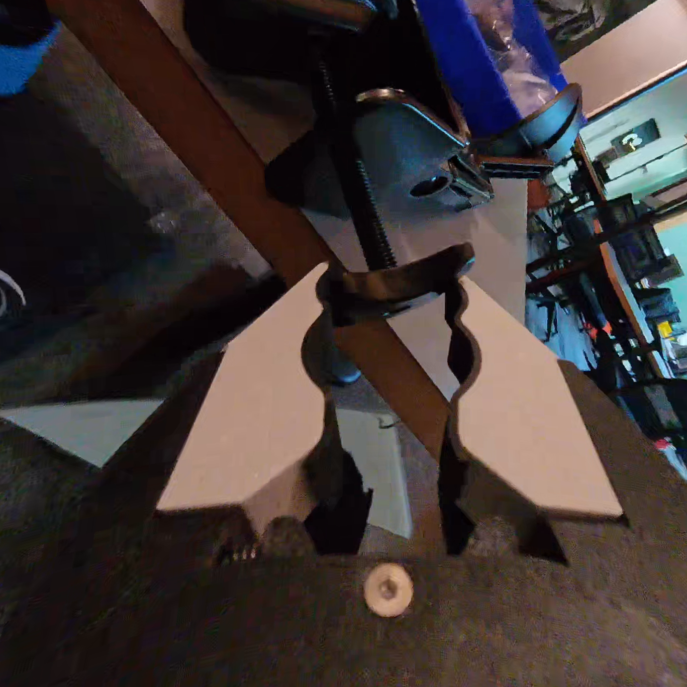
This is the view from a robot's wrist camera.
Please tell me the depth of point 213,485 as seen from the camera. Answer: 7.1 centimetres
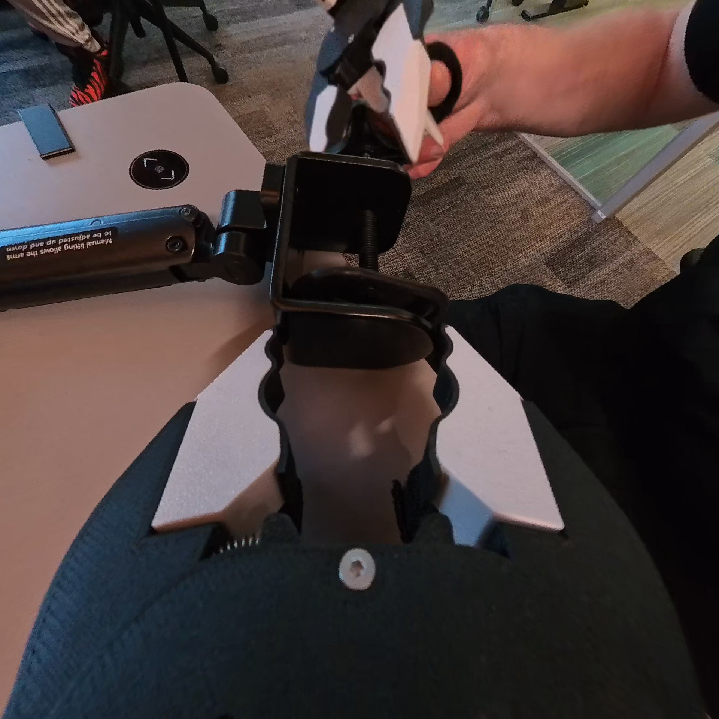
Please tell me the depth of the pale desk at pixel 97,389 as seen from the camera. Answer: 14.8 centimetres
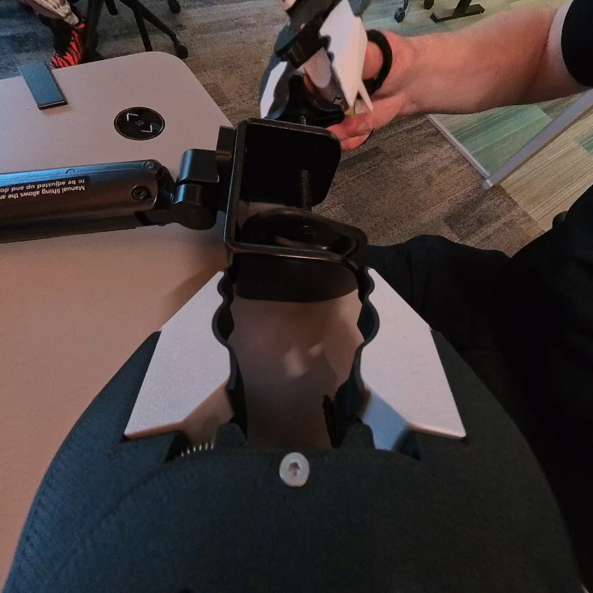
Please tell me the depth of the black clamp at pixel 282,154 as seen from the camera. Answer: 14.5 centimetres
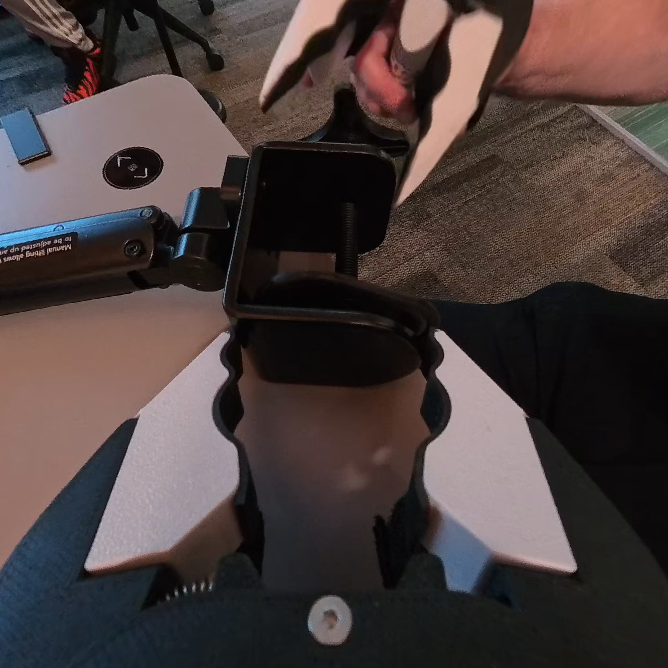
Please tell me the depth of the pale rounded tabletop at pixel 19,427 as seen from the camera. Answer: 15.9 centimetres
